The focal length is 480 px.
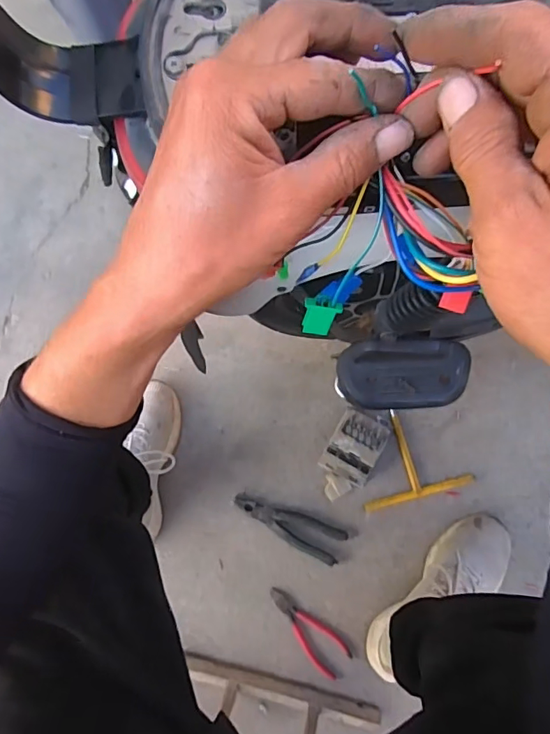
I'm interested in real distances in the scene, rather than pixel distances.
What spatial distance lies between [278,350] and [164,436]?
24.4 cm

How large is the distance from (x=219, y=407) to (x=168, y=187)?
2.211 feet

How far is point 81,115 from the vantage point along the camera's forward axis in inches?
10.88

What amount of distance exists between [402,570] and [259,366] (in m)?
0.403

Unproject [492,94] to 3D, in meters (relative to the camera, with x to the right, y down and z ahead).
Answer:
(0.077, -0.096, 0.170)

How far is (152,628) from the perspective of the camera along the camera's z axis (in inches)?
17.26

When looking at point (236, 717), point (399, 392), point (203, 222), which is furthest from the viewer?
point (236, 717)

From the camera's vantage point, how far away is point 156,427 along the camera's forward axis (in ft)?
2.585

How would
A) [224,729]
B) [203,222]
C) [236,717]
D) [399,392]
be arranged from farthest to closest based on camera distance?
1. [236,717]
2. [399,392]
3. [224,729]
4. [203,222]

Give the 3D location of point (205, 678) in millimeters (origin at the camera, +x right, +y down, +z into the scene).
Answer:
(-103, 466, 725)

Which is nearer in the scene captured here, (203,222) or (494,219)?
(494,219)

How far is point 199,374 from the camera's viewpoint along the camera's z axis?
858 mm

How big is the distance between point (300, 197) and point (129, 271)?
75 mm

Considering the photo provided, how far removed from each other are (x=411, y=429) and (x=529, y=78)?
0.696 m

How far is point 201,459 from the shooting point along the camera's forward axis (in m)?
0.815

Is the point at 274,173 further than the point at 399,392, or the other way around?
the point at 399,392

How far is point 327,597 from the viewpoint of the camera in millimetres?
758

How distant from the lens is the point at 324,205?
19.6 cm

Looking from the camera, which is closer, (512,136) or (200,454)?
(512,136)

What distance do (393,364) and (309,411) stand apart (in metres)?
0.286

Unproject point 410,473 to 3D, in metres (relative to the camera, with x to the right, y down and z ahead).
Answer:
(0.220, 0.172, 0.786)

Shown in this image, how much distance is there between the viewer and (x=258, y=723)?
28.63 inches

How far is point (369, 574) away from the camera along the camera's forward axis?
2.498 feet
